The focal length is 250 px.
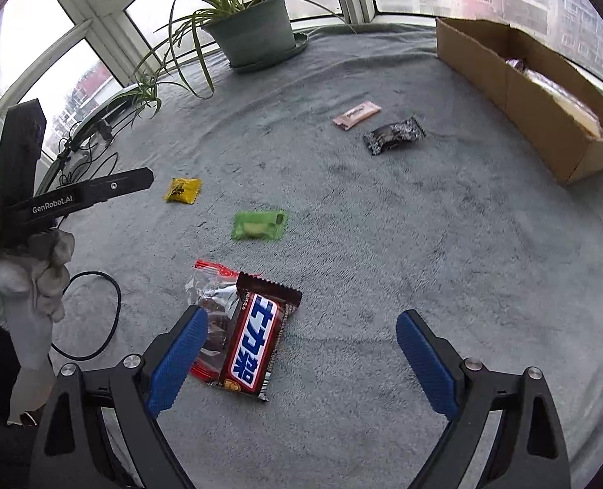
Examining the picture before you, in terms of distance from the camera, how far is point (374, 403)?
0.379 feet

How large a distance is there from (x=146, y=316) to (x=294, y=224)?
0.15 meters

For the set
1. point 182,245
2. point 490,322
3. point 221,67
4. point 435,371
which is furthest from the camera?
point 221,67

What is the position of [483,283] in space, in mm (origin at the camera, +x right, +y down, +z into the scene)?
(111, 24, 124)

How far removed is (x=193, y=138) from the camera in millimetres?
286

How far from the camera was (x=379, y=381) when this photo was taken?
12.1 centimetres

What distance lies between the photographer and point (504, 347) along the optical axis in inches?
4.06

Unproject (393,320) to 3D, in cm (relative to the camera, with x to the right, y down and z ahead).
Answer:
(5.3, 4.4, 13.4)

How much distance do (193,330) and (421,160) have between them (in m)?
0.19

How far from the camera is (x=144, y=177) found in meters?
0.17

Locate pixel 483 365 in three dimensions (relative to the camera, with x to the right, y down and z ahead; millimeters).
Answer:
(62, 42, 62)

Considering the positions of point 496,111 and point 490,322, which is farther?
point 496,111

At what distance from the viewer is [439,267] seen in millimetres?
137

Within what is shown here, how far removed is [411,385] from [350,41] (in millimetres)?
456

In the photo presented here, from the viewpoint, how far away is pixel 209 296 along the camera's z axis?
5.82 inches

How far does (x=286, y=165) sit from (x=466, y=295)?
17.3cm

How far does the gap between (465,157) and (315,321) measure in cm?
17.1

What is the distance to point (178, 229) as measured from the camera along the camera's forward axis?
0.717 feet

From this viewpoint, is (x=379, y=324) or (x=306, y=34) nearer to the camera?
(x=379, y=324)

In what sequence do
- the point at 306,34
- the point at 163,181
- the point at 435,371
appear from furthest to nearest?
the point at 306,34 > the point at 163,181 > the point at 435,371

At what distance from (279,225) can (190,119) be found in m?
0.27

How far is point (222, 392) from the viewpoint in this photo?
5.54 inches

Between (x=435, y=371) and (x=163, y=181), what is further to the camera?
(x=163, y=181)
